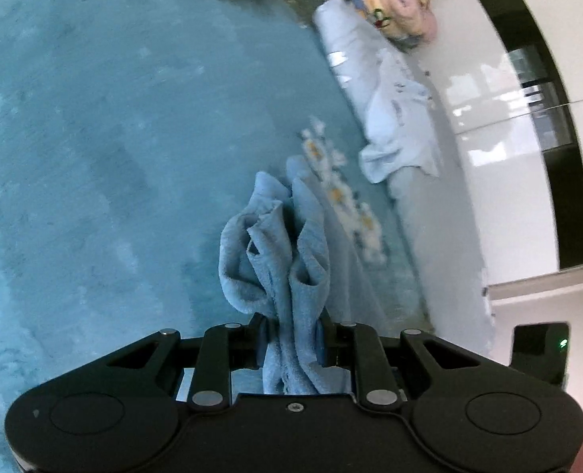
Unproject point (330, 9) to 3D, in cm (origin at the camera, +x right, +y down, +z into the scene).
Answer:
(6.6, -39.6, 40.5)

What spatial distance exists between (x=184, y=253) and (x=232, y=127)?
13.1 cm

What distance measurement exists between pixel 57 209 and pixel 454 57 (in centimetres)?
183.5

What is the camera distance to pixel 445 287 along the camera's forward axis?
1.777ft

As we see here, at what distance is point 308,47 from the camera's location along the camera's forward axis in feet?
1.367

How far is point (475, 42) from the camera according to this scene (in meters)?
1.155

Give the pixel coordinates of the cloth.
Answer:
(276, 245)

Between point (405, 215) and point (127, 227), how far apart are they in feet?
1.473

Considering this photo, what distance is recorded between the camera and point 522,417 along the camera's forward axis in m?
0.041

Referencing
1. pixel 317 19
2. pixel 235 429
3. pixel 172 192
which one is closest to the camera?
pixel 235 429

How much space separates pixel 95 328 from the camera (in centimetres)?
13.8

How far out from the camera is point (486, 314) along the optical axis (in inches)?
45.62

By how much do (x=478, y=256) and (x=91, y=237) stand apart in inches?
54.16

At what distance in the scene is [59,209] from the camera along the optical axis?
0.134 meters

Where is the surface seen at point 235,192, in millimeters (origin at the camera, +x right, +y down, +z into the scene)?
(-47, -37, 249)

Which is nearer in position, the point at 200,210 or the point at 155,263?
the point at 155,263

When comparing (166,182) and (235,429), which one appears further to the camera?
(166,182)

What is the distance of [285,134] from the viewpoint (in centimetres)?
32.4
